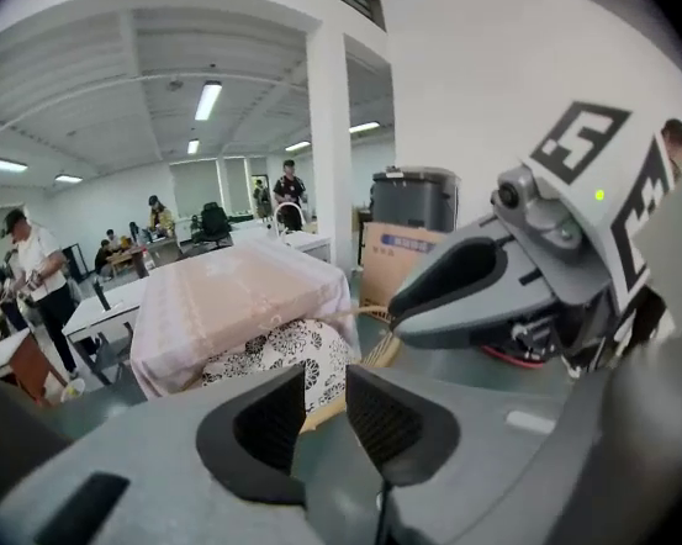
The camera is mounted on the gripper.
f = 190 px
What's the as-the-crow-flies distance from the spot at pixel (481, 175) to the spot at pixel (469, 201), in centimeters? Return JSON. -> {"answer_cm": 26.2}
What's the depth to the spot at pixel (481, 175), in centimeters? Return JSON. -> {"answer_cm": 136.0}
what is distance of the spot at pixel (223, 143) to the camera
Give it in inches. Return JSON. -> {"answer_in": 153.2}
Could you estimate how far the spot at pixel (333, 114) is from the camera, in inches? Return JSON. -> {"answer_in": 46.5}
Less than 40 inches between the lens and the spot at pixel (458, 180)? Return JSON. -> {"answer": false}
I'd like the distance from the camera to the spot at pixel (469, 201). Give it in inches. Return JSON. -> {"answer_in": 59.4}
